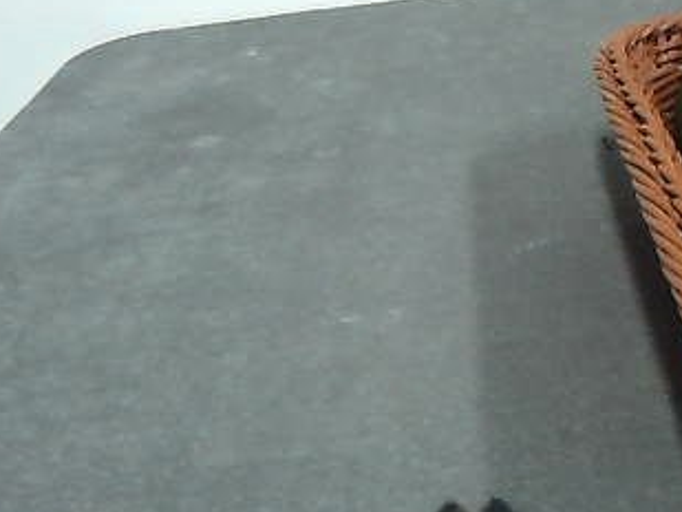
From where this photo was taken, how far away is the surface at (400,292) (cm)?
38.6 cm

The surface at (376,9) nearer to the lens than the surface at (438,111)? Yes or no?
no

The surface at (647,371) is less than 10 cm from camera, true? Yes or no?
no

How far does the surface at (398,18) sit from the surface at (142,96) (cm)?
17.5 cm

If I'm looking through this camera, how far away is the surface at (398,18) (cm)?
67.9 cm

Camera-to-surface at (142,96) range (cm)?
63.3 cm

